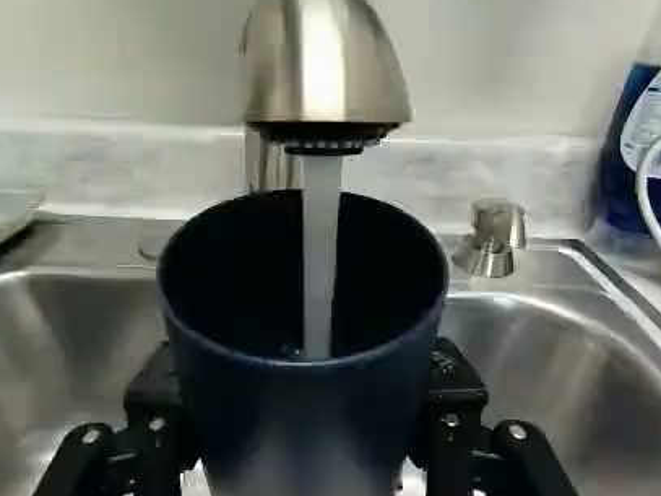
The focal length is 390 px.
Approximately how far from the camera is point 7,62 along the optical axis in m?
0.380

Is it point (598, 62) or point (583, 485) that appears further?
point (598, 62)

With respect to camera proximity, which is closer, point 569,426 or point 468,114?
point 569,426

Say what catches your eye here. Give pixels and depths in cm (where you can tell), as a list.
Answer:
- small metal knob (494,236): 33.9 cm
- faucet (324,52)

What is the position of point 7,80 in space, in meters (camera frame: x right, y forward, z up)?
(-0.346, 0.388, 0.180)

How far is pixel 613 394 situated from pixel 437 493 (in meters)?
0.258

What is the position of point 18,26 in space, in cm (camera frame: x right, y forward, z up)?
(-31.3, 36.4, 22.2)

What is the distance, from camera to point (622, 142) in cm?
36.6

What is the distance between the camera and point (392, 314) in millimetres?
134

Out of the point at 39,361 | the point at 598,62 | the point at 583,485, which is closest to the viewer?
the point at 583,485

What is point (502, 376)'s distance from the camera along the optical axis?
348 mm

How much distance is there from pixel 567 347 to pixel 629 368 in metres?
0.041

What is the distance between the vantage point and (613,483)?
280 mm

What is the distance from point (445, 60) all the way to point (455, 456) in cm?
37.0

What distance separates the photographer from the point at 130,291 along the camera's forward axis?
13.11 inches

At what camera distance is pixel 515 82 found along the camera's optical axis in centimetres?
39.6

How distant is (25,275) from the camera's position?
12.63 inches

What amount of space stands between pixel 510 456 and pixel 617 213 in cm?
35.5
